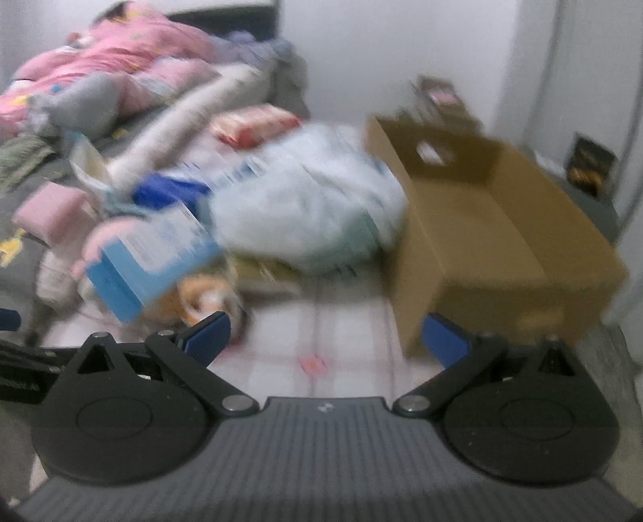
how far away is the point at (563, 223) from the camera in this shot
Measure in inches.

14.3 inches

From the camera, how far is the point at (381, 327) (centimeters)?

31.0 centimeters

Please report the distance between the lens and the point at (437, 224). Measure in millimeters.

458 millimeters

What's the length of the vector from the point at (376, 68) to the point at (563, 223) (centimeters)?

185.0 centimeters

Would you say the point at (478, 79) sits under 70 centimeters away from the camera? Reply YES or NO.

NO

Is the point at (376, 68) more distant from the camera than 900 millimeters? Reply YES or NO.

YES

